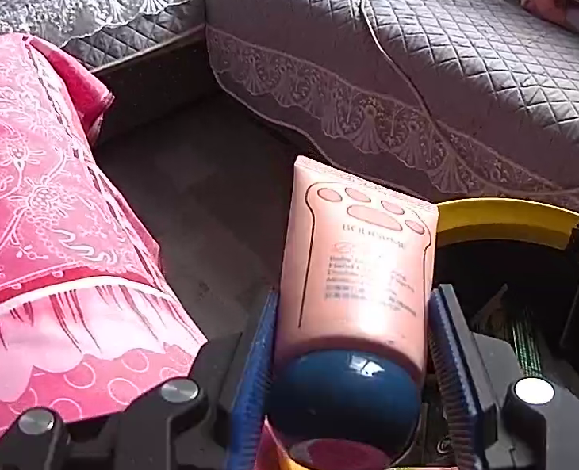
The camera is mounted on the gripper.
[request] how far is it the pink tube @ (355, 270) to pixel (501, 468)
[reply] Around 0.061 m
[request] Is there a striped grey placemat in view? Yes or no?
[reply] No
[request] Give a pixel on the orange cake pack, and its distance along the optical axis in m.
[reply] I can't answer that: there isn't an orange cake pack in the photo.
